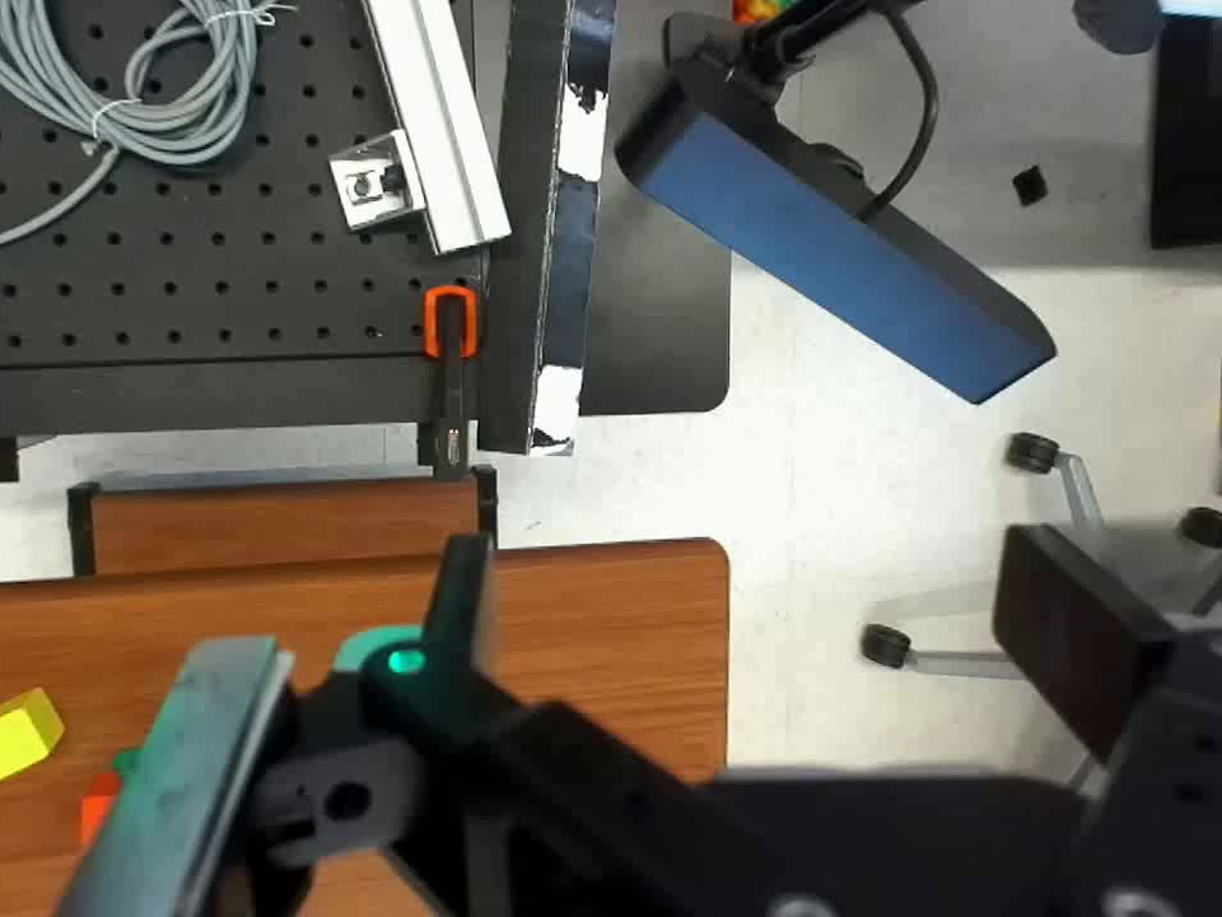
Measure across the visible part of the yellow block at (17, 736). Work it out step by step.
Real span ≈ 3.3 cm
Opposite edges: (0, 704), (32, 763)
Span in pixels = √((32 − 0)² + (763 − 704)²) = 67 px
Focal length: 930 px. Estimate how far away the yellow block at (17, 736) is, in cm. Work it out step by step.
Depth = focal length × real span / span in pixels = 930 × 3.3 / 67 = 45.8 cm
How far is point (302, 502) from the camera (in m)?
1.168
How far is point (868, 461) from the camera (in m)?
1.419
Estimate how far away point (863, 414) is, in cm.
140.5
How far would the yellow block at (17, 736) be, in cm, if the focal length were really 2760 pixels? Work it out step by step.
Depth = focal length × real span / span in pixels = 2760 × 3.3 / 67 = 135.9 cm
